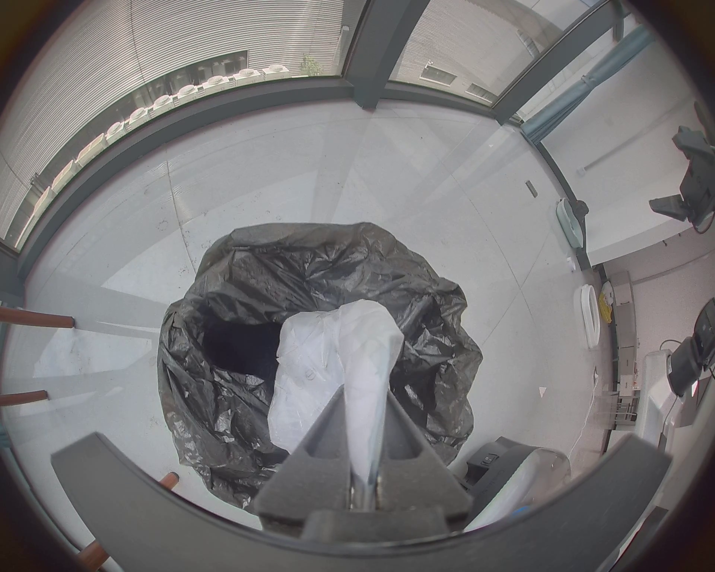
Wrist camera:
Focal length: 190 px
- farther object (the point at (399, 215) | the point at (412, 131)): the point at (412, 131)
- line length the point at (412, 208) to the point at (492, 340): 43.7 cm
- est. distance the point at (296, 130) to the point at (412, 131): 43.0 cm
